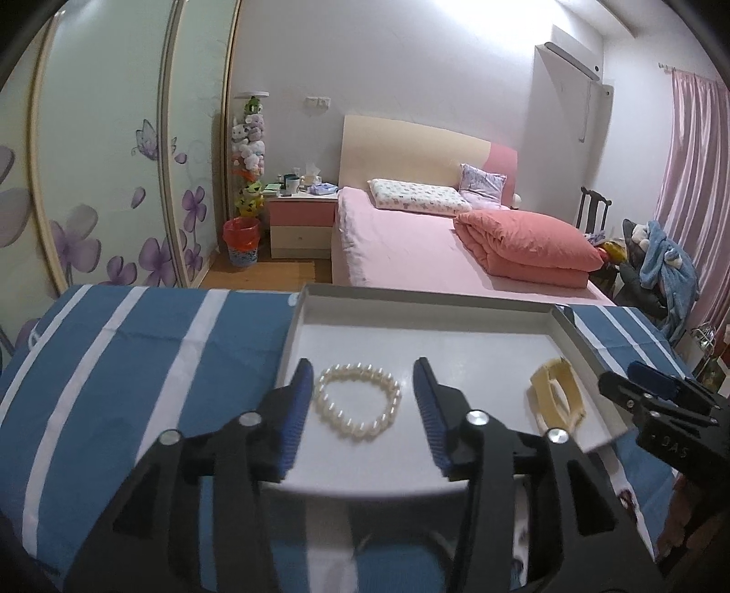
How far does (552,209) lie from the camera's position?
228.1 centimetres

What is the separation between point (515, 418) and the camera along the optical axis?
0.685 ft

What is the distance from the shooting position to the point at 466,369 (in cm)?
25.7

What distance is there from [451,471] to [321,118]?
2153 millimetres

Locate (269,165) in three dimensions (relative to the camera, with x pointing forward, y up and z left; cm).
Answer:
(184.9, 99.1, 70.6)

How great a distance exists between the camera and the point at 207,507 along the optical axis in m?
0.119

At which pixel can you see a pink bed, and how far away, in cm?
(411, 247), 126.5 cm

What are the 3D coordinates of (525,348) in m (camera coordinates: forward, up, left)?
(0.290, -0.060, -0.191)

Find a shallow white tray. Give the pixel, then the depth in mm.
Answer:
(411,338), 288 mm

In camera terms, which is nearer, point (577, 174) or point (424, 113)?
point (424, 113)

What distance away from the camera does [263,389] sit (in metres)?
0.214

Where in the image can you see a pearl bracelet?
(331,411)

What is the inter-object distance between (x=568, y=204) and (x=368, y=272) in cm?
261.3

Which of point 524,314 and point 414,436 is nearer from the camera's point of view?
point 414,436

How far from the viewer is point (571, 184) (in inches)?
84.20

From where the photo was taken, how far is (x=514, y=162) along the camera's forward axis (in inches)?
76.41

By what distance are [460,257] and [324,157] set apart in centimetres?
130.2

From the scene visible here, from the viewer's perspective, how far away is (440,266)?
3.744 feet

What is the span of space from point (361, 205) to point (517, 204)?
57.03 inches

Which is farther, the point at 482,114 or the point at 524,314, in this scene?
the point at 482,114
